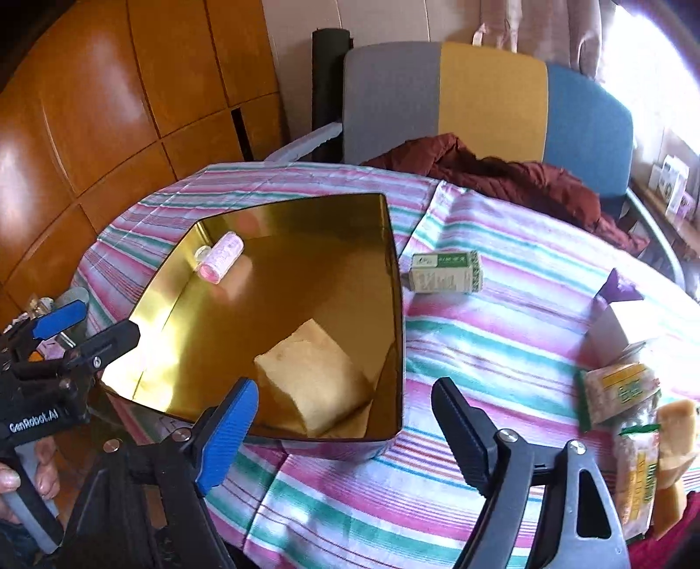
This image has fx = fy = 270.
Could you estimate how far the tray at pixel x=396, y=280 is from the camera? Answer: 214 mm
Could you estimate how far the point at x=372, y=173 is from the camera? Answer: 469 mm
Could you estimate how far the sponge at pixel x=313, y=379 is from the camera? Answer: 171 mm
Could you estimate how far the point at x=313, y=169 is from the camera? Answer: 521 mm
